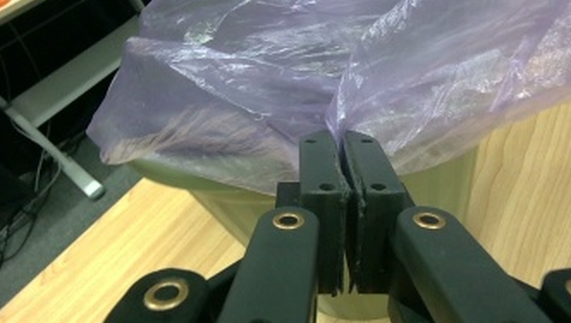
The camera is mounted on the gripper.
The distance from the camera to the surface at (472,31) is 131 mm.
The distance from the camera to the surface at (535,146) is 322 mm.
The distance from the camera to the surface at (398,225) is 75 mm.
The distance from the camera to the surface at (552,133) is 326 mm.
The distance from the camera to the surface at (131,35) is 1966 mm.
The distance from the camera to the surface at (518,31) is 127 mm.
